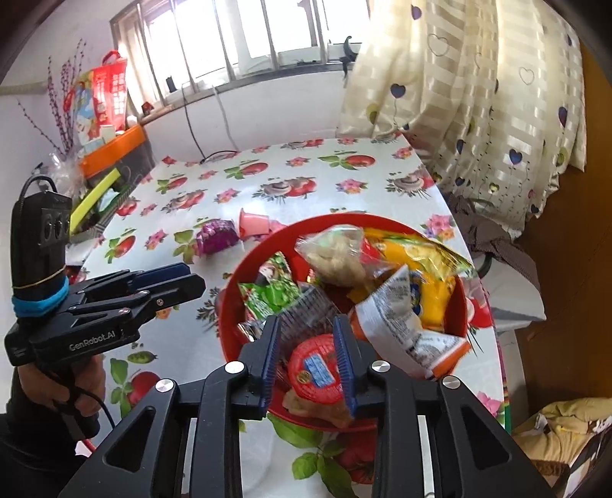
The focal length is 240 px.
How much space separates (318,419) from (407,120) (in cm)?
63.6

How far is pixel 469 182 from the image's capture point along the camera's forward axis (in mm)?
560

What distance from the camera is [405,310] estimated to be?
14.5 centimetres

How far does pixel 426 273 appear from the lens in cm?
15.8

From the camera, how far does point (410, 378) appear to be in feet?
0.226

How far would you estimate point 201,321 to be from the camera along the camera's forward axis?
232mm

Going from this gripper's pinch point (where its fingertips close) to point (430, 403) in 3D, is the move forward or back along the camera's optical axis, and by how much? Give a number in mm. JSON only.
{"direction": "back", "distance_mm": 70}

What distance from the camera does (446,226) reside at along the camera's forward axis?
261mm

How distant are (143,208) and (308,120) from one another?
1.572 feet

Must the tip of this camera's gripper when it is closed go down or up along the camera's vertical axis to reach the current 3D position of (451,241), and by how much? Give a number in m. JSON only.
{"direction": "up", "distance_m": 0.058}

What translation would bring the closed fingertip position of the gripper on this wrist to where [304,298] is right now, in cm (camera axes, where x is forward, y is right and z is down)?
(4.1, -0.2, -0.9)

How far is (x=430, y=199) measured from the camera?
0.996 ft

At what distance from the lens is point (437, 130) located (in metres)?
0.402

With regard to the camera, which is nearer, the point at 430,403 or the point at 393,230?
the point at 430,403

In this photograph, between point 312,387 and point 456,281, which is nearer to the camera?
point 312,387

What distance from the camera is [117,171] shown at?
51.2cm

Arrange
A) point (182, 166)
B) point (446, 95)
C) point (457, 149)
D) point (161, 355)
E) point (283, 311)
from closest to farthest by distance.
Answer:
point (283, 311) → point (161, 355) → point (446, 95) → point (457, 149) → point (182, 166)

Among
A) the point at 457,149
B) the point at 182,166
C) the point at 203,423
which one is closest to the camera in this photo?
the point at 203,423

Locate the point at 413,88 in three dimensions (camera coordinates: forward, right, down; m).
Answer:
(0.425, 0.267, -0.423)

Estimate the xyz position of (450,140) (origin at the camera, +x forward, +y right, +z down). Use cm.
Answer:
(45.4, 36.3, -29.9)

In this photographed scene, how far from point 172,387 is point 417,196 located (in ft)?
1.190

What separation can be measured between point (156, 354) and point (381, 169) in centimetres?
44.8

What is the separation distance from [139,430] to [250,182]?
43.9 centimetres

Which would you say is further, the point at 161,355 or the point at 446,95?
the point at 446,95

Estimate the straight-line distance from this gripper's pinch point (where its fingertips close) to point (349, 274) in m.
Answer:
0.065

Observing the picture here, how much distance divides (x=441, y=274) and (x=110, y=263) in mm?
511

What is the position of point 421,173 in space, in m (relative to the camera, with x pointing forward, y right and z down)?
(0.348, 0.196, -0.147)
